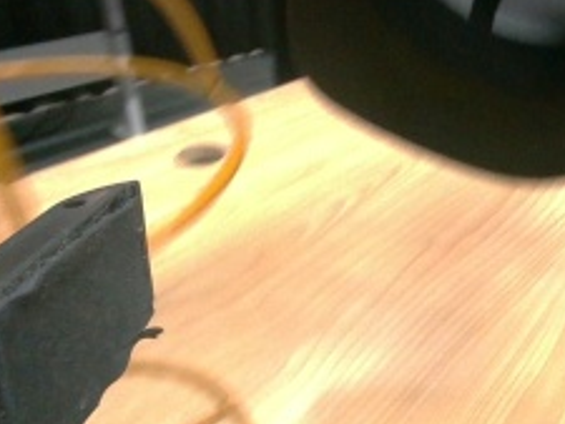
Question: I'd like the distance from the camera to pixel (536, 194). No need to be exact. Use a full sentence.
Answer: Pixel (536, 194) has a depth from the camera of 19 inches.

Question: I'd like the distance from the camera to pixel (337, 257). No need to be exact. Use a full sentence.
Answer: Pixel (337, 257) has a depth from the camera of 16 inches.

Question: I'd like the distance from the camera to pixel (69, 126). No need to be exact. Use a full sentence.
Answer: Pixel (69, 126) has a depth from the camera of 81 inches.

Question: I'd like the distance from the camera to pixel (292, 417). No need to be exact. Use a full sentence.
Answer: Pixel (292, 417) has a depth from the camera of 12 inches.

Question: I'd like the distance from the camera to pixel (131, 304). No need to be exact. Use a full sentence.
Answer: Pixel (131, 304) has a depth from the camera of 4 inches.

Question: I'd like the distance from the camera to pixel (56, 99). No need to be exact. Use a full sentence.
Answer: Pixel (56, 99) has a depth from the camera of 83 inches.

Question: Looking at this photo, what's the depth of pixel (513, 189)? No need to be exact. Use a full sentence.
Answer: Pixel (513, 189) sits 19 inches from the camera.

Question: Roughly how far is pixel (56, 99) from pixel (131, 304) in the actual scene? No need to be exact. Use a full sentence.
Answer: The segment joining pixel (56, 99) and pixel (131, 304) has a length of 87 inches.

